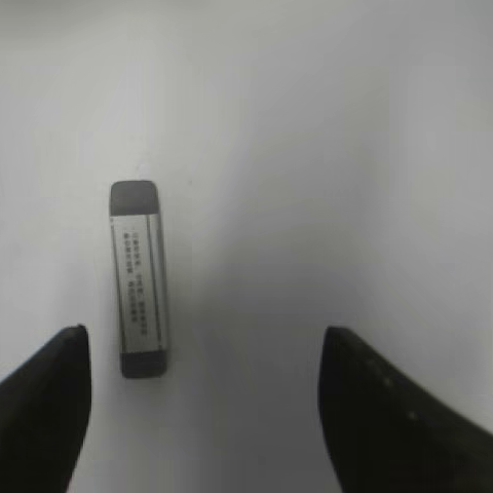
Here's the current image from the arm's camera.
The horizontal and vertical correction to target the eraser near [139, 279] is 0.020m to the left and 0.001m up.
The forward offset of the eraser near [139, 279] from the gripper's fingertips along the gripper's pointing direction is 0.050m.
